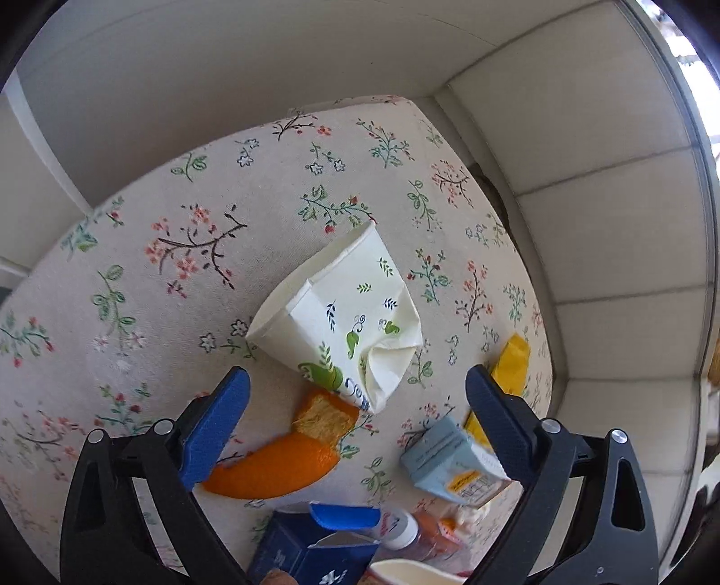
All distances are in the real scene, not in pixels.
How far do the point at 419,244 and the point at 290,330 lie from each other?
13.0cm

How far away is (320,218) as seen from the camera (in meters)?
0.16

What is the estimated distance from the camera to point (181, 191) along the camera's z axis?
0.398ft

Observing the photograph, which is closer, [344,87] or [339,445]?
[339,445]

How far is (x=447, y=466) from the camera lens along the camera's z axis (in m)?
0.16

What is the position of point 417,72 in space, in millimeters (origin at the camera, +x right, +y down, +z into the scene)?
(132, -505, 472)

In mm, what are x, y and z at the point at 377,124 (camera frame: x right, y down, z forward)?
(14, -138, 196)

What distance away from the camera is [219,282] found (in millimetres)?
132

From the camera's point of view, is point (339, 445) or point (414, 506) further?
point (414, 506)

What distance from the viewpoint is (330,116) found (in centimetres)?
17.5

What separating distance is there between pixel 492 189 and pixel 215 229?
842 mm

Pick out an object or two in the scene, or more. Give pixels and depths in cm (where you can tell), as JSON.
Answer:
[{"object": "crushed white paper cup", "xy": [347, 324], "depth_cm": 12.7}, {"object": "blue box", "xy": [311, 549]}, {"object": "wall", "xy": [225, 90], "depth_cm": 23.7}, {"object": "yellow wrapper", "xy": [511, 365], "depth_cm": 22.3}, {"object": "pale blue carton", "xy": [450, 464], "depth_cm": 16.4}]

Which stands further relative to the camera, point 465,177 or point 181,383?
point 465,177

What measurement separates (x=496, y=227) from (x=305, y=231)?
19.4cm

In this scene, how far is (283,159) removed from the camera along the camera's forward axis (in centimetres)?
15.4

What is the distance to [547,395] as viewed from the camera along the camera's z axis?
33.4 cm

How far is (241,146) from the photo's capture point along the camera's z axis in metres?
0.14

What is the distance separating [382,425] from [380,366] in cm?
6.2
